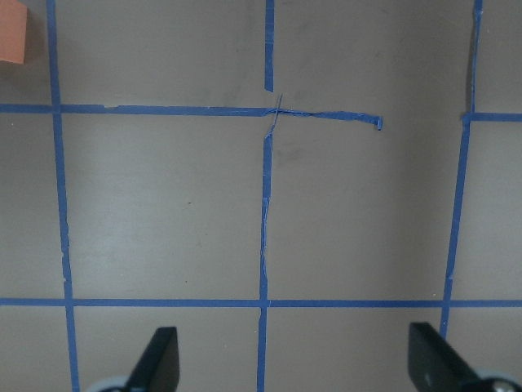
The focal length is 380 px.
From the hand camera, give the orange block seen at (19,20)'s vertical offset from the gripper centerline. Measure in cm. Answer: up 22.1 cm
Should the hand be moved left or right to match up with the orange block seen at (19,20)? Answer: left
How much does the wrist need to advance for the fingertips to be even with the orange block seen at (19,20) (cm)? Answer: 26.5 cm
